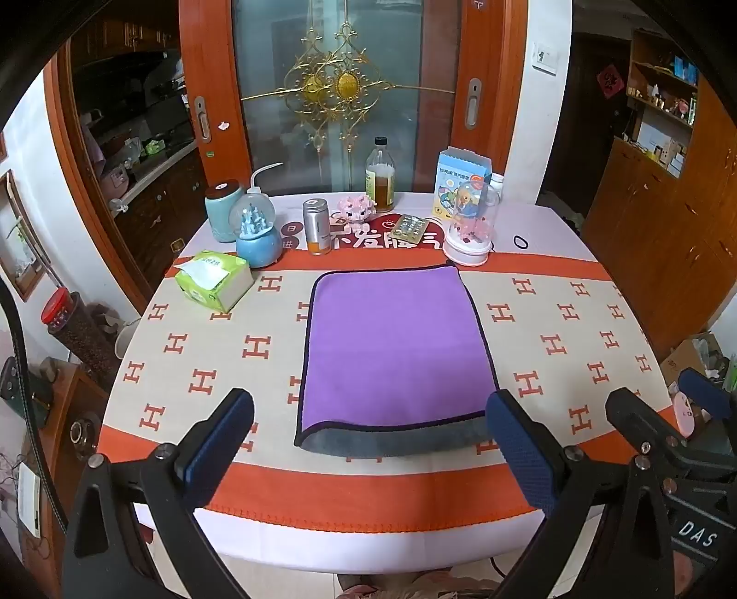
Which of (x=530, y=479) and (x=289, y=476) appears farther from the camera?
(x=289, y=476)

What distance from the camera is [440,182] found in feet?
2.084

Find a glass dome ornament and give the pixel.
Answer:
[471,226]

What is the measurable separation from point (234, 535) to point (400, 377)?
32.5 cm

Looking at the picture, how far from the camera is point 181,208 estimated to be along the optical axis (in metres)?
1.479

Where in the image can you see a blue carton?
(460, 177)

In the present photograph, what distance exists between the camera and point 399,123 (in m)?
0.683

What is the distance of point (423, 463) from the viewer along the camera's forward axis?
0.321 meters

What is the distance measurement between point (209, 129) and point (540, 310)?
3.292 feet

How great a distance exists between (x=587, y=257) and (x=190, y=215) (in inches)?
84.25

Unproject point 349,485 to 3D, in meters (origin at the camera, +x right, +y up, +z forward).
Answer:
(-0.022, -0.213, 0.303)

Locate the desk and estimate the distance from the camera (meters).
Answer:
(369, 544), 0.252 meters

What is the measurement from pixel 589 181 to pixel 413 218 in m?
2.637

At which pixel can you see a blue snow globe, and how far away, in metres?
(258, 234), 0.521 metres

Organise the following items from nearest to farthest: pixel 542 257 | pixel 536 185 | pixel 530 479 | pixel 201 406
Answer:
pixel 530 479 → pixel 201 406 → pixel 542 257 → pixel 536 185

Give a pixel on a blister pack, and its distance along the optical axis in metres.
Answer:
[408, 227], 0.654 metres

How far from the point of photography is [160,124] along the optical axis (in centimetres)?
132.4

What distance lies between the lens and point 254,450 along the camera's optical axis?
327mm

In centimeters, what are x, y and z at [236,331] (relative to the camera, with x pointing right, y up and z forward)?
(-22.8, -3.4, 45.7)

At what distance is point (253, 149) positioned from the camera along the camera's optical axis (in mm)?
708

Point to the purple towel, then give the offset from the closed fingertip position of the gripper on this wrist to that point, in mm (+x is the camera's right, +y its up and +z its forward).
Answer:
(396,345), offset (46, -17, 307)

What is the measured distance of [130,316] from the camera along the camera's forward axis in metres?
1.176

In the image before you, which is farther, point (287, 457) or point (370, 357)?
point (370, 357)
